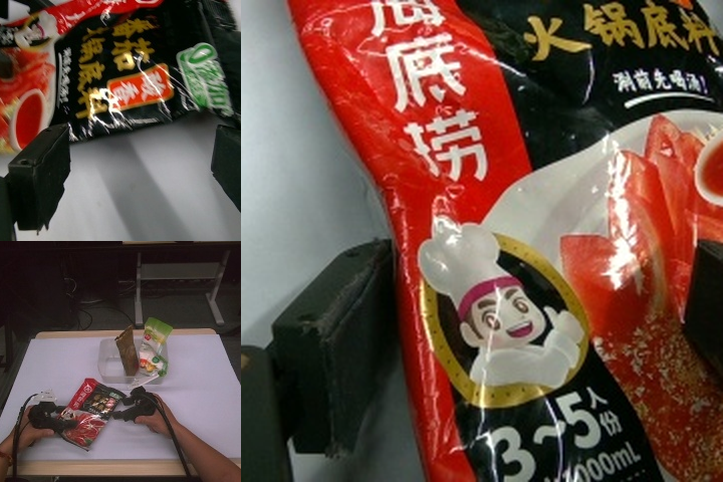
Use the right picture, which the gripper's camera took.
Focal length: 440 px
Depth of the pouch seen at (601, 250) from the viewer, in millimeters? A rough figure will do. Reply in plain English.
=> It's 93 mm away.
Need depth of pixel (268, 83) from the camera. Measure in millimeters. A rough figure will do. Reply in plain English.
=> It's roughly 131 mm from the lens.
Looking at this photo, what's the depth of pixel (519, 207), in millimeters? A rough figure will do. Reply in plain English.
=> The camera is 95 mm from pixel (519, 207).
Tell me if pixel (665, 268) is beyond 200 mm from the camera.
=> no
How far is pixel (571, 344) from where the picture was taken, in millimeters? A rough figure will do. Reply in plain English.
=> I'd say 82 mm.
